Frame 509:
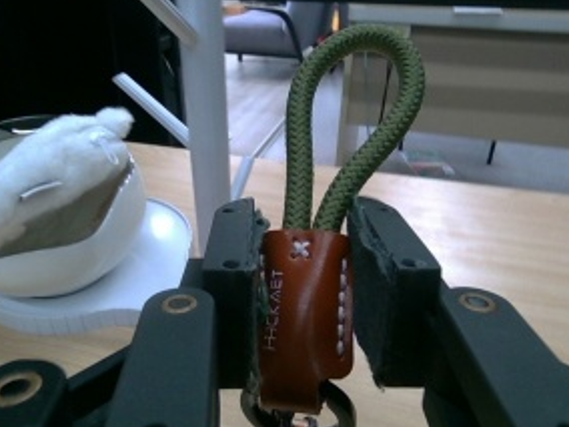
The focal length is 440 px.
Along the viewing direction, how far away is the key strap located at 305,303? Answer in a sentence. The camera depth at the key strap located at 305,303 is 9 cm.
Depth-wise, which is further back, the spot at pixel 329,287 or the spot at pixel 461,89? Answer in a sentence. In this photo, of the spot at pixel 329,287 and the spot at pixel 461,89, the more distant one is the spot at pixel 461,89.
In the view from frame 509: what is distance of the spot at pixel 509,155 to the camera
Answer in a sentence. The z-distance from the camera to the spot at pixel 509,155 is 215 cm.
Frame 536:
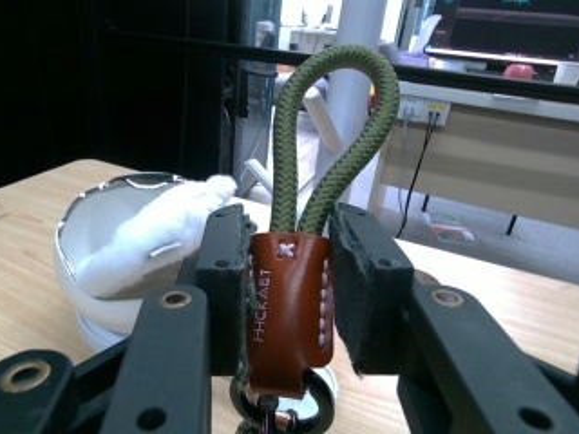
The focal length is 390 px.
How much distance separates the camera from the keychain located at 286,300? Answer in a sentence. The camera sees the keychain located at 286,300 at a depth of 9 cm.
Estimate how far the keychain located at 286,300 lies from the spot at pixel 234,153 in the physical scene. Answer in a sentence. The estimated distance from the keychain located at 286,300 to the spot at pixel 234,153 is 162 cm.
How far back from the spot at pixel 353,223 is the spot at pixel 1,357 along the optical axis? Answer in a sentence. The additional distance from the camera to the spot at pixel 1,357, beyond the spot at pixel 353,223, is 18 cm.
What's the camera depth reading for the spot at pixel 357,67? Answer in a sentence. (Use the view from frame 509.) Measured from the camera, the spot at pixel 357,67 is 143 cm away.
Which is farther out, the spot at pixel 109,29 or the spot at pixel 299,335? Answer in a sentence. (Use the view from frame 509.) Seen from the camera, of the spot at pixel 109,29 and the spot at pixel 299,335 the further one is the spot at pixel 109,29.
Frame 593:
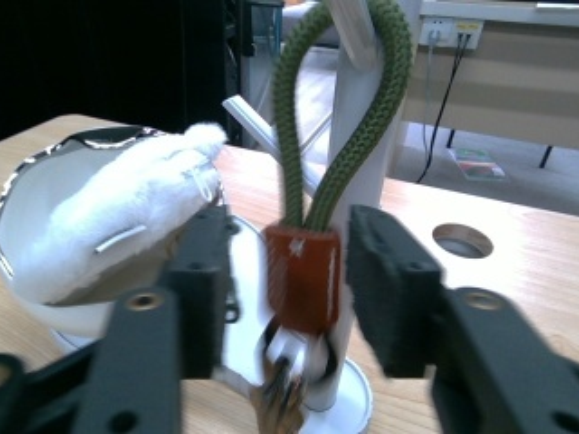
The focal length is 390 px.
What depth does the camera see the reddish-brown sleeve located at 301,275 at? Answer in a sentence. The z-distance from the camera to the reddish-brown sleeve located at 301,275 is 11 cm.
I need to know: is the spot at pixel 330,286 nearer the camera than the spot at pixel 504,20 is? yes
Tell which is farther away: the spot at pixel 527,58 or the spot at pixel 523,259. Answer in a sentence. Of the pair the spot at pixel 527,58 and the spot at pixel 523,259, the one farther out is the spot at pixel 527,58.
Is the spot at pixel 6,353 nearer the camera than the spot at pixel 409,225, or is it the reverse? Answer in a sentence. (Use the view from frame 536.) Of the spot at pixel 6,353 and the spot at pixel 409,225, the shallower in depth is the spot at pixel 6,353.
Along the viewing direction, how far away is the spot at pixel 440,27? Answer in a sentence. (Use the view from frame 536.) From the lens, the spot at pixel 440,27 is about 165 cm away.
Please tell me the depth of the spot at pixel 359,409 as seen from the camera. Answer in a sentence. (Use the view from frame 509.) The camera depth at the spot at pixel 359,409 is 25 cm.
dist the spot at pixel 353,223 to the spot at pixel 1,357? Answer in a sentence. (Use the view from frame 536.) The distance separating the spot at pixel 353,223 and the spot at pixel 1,357 is roughly 31 cm.
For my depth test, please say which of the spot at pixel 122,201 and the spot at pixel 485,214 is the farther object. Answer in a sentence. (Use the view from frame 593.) Out of the spot at pixel 122,201 and the spot at pixel 485,214, the one further from the camera is the spot at pixel 485,214.
